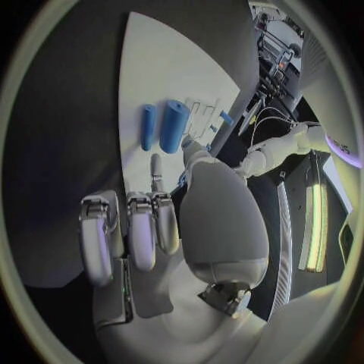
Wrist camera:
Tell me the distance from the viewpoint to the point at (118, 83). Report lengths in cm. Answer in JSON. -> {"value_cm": 7}
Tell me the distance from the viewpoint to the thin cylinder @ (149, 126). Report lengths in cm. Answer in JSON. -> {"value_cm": 11}
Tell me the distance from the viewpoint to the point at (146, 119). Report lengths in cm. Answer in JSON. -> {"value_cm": 10}
